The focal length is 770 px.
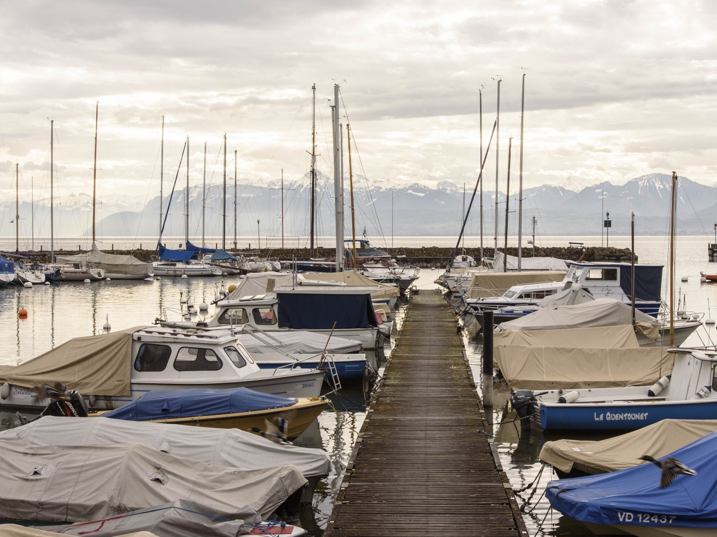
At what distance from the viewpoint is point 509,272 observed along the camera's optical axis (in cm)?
4607

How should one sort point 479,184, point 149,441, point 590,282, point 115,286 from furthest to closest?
point 115,286
point 479,184
point 590,282
point 149,441

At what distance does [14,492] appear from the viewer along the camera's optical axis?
40.9 ft

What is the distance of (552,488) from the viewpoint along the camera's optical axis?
12919mm

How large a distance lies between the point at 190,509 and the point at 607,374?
1446cm

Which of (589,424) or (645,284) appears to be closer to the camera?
(589,424)

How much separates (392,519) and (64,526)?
5.08 metres

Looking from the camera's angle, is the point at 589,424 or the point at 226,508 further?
the point at 589,424

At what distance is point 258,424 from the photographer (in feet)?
55.8

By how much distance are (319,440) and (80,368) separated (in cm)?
661

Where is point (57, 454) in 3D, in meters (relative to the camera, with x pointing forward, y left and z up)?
(12.90, 4.92, -3.05)

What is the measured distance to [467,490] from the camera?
1407 centimetres

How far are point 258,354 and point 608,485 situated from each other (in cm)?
1443

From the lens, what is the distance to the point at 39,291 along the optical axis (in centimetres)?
7047

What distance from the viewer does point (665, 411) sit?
18.2 meters

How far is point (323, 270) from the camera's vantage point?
2540 inches

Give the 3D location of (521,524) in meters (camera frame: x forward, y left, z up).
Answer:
(12.40, -2.64, -4.15)

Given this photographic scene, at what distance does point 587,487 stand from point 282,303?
17.3 m

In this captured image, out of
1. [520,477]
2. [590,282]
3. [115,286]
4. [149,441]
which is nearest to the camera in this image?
[149,441]

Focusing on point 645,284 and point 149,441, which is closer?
point 149,441

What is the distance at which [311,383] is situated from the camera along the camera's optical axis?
20.8m

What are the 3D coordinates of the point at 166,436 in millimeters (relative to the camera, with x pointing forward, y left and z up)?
(14106, 3456, -3025)

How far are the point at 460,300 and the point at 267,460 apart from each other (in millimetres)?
37829
